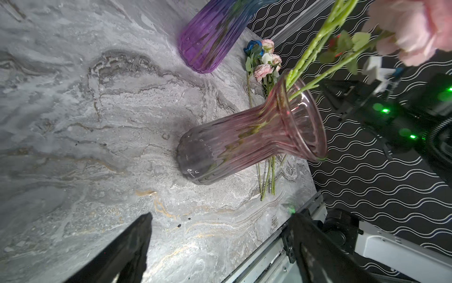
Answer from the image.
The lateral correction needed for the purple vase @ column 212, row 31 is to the left.
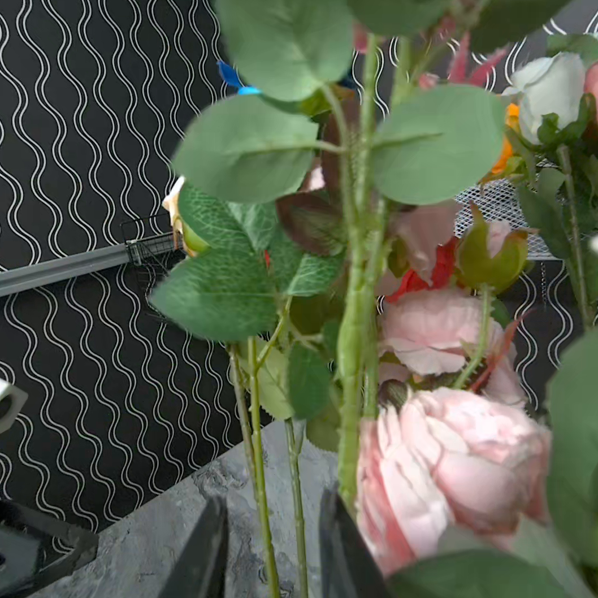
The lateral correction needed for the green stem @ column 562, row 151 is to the right.
